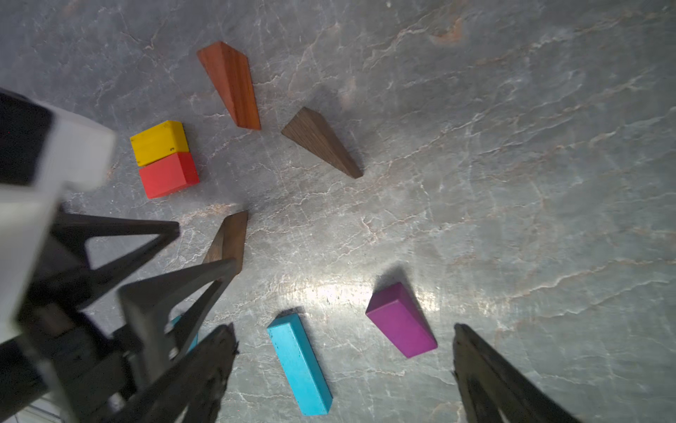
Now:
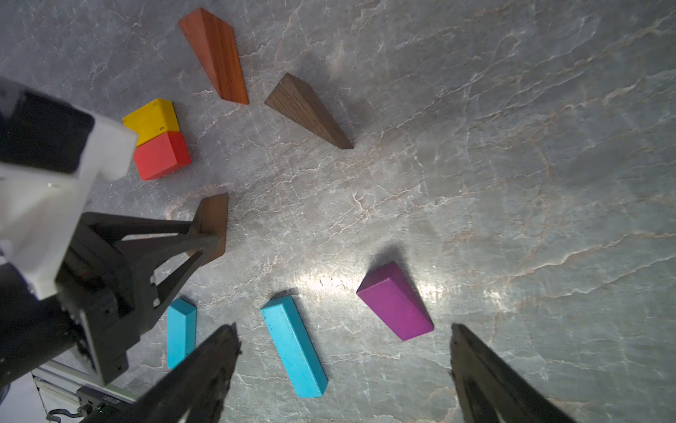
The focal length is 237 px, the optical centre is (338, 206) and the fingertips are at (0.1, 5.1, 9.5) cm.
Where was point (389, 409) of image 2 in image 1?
out of view
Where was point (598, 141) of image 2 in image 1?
[584, 178]
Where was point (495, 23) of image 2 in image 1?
[494, 70]
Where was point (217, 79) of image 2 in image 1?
[233, 107]
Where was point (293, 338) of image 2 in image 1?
[299, 357]
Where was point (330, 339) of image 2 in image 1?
[336, 357]
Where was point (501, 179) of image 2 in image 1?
[500, 209]
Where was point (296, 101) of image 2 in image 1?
[313, 133]
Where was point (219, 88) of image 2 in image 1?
[235, 116]
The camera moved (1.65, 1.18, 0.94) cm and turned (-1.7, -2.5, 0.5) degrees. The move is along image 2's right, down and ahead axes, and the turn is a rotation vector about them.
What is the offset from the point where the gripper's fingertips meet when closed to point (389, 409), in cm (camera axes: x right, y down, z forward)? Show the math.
In image 1: out of view, so can't triangulate
Depth ≈ 21.3 cm
Right of the camera ≈ 4.6 cm
Down from the camera ≈ 17.0 cm
From the fingertips = (right, down, depth) − fingertips = (4.6, 17.0, 21.3) − (0.1, 5.1, 9.5) = (4.5, 11.9, 11.8) cm
Between the fingers? no
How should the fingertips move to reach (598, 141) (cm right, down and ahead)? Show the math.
In image 1: (584, 178)
Lens distortion: small, but non-square pixels can throw off triangulation
Depth ≈ 13.3 cm
Right of the camera ≈ 14.6 cm
Down from the camera ≈ -3.4 cm
From the fingertips = (right, down, depth) − fingertips = (14.6, -3.4, 13.3) − (0.1, 5.1, 9.5) = (14.5, -8.5, 3.8) cm
Between the fingers? no
